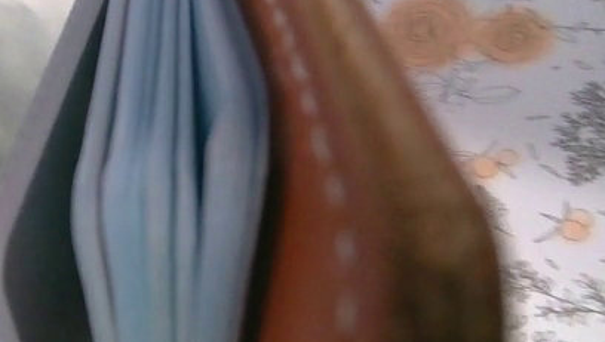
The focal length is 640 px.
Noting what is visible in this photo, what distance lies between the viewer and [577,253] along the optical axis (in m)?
0.308

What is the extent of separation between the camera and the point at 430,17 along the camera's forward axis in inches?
13.89

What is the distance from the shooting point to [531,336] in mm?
298

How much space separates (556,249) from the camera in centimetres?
30.9

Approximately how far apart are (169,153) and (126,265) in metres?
0.011

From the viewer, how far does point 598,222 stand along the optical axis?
1.018 feet

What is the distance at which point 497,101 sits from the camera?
1.096ft

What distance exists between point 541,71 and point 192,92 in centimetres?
30.5

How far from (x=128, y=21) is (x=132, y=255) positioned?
23 millimetres

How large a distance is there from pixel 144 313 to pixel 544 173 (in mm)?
292

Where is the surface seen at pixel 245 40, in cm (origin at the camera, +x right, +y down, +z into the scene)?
(-0.6, -1.2, 6.2)

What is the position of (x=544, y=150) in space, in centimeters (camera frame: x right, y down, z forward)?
(11.0, -0.8, 32.4)

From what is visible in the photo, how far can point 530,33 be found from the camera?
0.343 m

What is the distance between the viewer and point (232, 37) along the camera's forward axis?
6.2 cm

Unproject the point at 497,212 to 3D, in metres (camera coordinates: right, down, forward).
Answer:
(0.088, 0.020, 0.318)

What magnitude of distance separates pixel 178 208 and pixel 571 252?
286mm

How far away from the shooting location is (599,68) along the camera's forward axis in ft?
1.091
